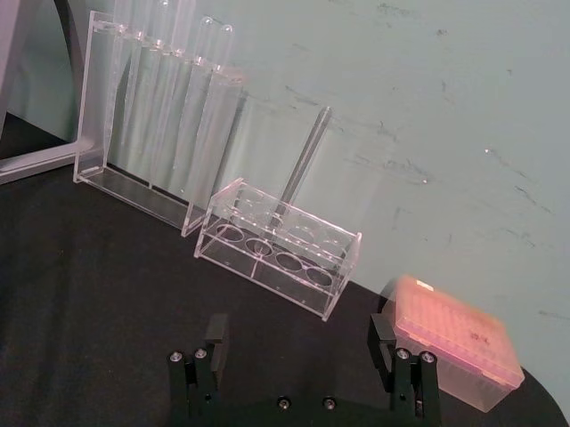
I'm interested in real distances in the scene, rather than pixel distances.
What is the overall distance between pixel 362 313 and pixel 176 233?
0.228 meters

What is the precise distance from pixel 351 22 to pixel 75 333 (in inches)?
14.18

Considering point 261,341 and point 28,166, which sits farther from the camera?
point 28,166

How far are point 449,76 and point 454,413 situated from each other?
31.2cm

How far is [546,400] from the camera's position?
378mm

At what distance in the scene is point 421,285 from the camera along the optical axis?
0.386m

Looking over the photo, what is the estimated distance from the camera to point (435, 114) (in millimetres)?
345

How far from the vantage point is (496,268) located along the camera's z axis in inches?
15.11

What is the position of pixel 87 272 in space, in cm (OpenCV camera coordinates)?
(-17.1, 5.2, 30.5)

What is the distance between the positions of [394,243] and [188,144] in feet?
0.908

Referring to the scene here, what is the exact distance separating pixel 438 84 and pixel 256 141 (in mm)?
202

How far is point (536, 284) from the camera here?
37.7 cm

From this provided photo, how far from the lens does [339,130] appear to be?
380 millimetres

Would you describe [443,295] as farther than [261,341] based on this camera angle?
Yes

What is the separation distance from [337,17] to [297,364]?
32.8 cm

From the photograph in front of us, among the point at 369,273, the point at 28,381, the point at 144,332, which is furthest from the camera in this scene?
the point at 369,273

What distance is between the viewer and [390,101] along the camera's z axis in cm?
35.4

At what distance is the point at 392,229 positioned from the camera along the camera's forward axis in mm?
403

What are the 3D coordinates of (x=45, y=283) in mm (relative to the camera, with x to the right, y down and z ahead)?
(-191, 56, 281)

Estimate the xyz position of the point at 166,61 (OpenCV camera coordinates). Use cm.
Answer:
(-13.1, -17.2, 39.4)

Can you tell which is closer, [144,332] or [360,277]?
[144,332]

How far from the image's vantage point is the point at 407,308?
1.114ft

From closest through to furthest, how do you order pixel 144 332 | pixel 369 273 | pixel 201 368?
1. pixel 201 368
2. pixel 144 332
3. pixel 369 273
